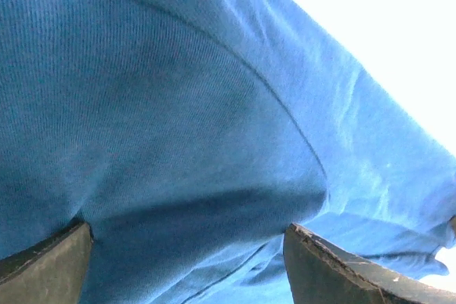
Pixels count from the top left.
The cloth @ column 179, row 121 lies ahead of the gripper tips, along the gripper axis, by 0.02 meters.
